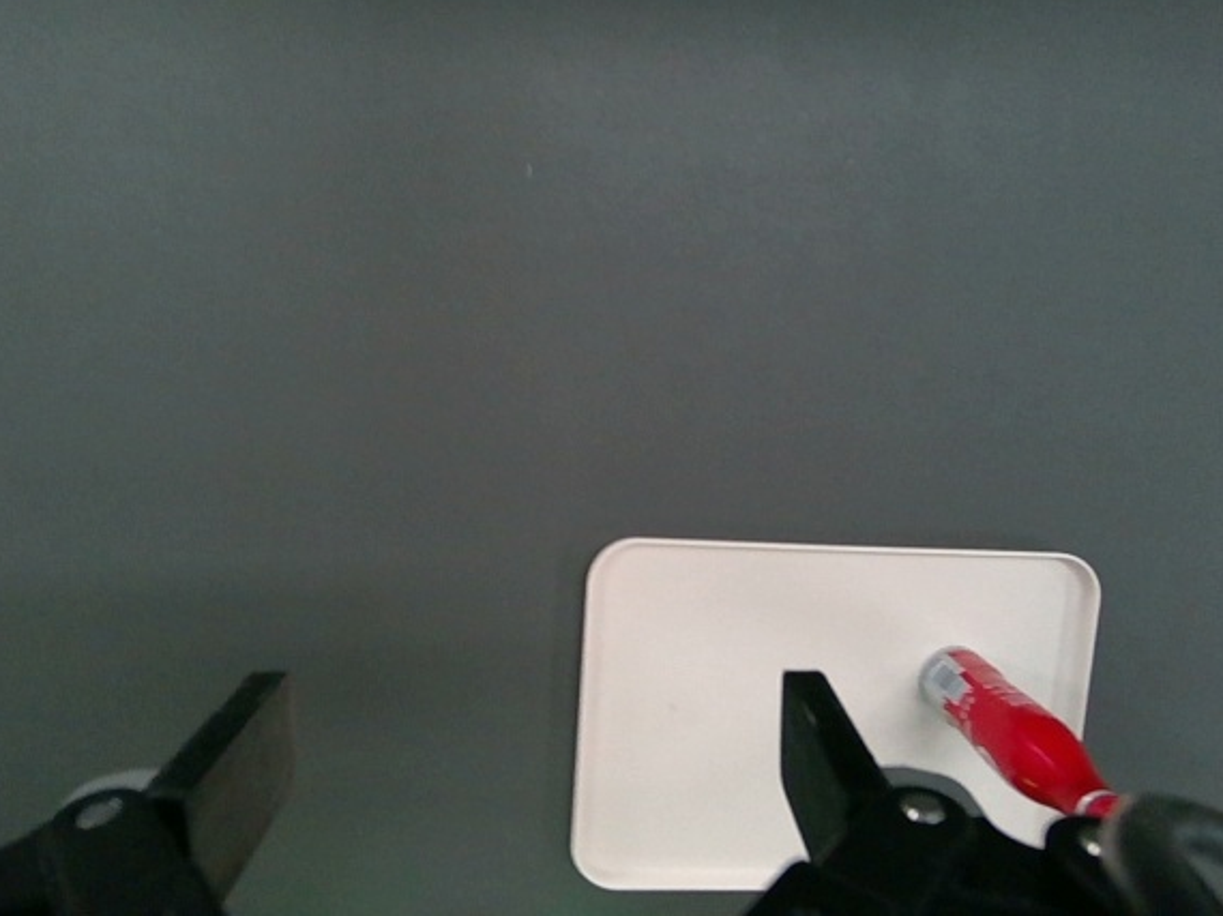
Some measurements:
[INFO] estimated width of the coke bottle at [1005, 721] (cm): 4.9
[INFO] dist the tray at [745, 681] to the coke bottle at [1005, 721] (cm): 17.0
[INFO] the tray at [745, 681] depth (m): 0.600
